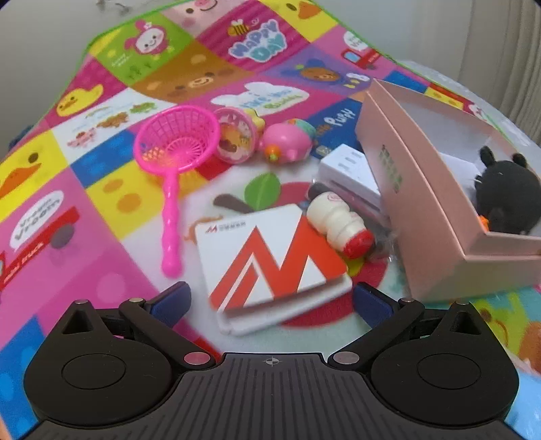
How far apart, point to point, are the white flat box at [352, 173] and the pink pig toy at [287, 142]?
2.5 inches
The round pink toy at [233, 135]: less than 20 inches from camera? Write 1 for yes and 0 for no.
1
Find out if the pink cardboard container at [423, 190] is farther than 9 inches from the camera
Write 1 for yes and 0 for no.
0
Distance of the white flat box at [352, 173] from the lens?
8.3 inches
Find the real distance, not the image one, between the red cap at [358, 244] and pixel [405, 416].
4.5 inches
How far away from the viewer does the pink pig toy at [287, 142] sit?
8.8 inches
